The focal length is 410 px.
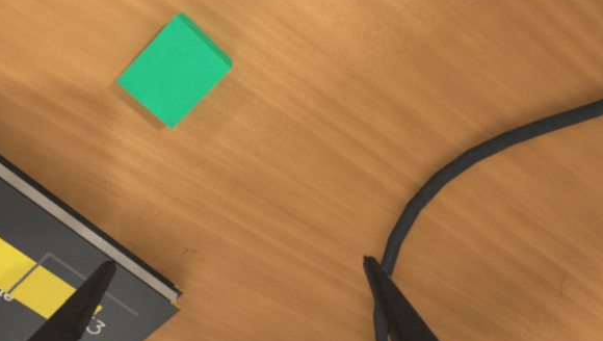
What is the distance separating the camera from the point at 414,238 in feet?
0.53

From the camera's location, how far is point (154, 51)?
0.354 ft

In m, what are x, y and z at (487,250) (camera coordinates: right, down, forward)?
(0.071, 0.030, 0.168)

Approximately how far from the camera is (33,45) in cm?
11.4

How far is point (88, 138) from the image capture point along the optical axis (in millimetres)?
128

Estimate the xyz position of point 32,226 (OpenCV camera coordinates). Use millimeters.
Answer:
(-87, 18, 129)

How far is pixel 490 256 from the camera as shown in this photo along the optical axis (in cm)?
17.0

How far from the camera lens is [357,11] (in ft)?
0.40

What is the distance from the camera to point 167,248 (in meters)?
0.15

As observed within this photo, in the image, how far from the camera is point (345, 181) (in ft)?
0.48

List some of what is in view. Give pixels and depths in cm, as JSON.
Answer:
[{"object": "block", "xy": [176, 71], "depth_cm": 11.1}]
